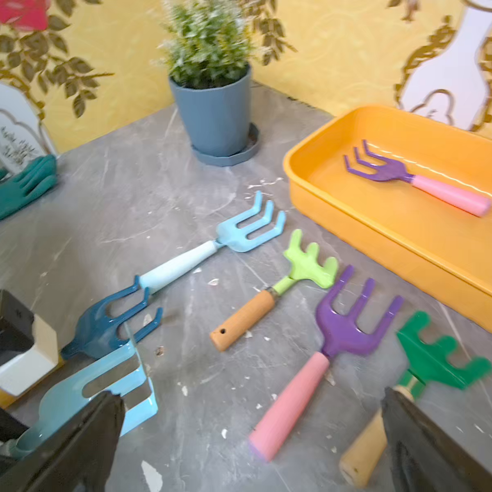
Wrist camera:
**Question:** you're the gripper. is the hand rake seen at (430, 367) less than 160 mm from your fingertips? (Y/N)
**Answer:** N

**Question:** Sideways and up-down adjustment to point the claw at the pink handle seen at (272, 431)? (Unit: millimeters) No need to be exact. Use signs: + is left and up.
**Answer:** (-26, -153)

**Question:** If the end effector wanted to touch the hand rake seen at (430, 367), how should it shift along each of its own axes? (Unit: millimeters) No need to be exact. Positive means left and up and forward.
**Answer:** (-187, -134, 134)

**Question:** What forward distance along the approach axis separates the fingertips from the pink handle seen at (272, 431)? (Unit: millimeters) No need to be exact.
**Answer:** 86

